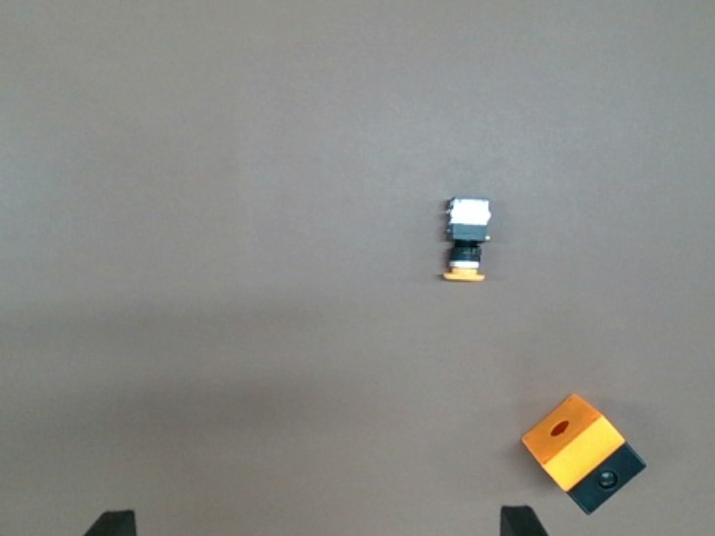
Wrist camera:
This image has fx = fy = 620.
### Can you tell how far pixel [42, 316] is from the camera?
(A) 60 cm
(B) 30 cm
A

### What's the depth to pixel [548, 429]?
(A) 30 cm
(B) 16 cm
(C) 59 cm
C

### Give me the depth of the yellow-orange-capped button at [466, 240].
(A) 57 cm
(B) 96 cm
A

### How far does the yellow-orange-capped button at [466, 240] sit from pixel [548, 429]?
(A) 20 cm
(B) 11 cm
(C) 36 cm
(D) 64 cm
A

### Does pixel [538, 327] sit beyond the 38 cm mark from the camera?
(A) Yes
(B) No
A

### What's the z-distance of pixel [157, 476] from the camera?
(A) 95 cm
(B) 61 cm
B

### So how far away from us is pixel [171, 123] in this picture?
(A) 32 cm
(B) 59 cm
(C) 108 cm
B

